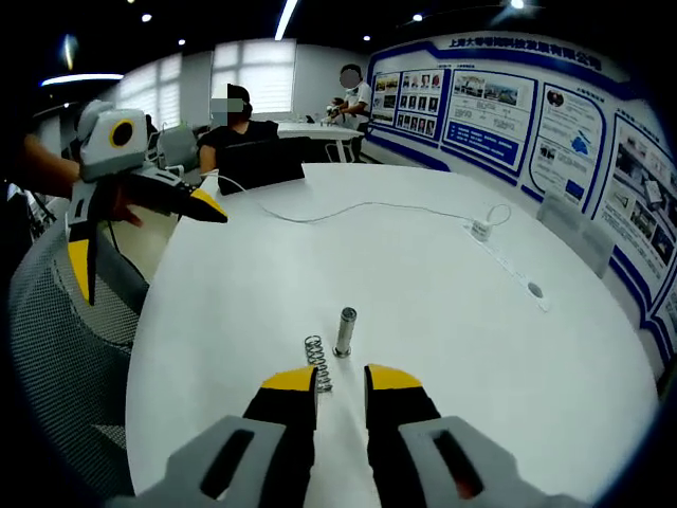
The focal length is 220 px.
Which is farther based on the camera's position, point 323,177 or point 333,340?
point 323,177

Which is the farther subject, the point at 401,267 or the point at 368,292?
the point at 401,267

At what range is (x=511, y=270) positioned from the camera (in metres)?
0.330

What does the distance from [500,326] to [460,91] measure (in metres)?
2.835

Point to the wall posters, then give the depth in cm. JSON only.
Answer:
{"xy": [498, 105], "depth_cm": 139.5}

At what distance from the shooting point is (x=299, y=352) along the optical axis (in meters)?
0.189

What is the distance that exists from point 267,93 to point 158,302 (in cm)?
460.8

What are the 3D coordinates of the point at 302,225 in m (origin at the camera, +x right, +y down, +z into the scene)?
(-0.067, -0.060, 0.364)

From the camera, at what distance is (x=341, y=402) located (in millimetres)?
155

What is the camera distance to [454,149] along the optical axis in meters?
2.207

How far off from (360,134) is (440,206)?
5.918 ft

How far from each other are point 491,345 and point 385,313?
137mm

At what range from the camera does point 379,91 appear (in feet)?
10.628

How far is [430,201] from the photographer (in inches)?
20.98

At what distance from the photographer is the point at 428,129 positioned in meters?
2.488

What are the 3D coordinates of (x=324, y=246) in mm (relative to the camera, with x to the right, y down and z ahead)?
(-26, -23, 324)

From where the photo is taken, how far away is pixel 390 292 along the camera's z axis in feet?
0.862

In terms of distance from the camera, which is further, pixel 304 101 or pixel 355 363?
pixel 304 101
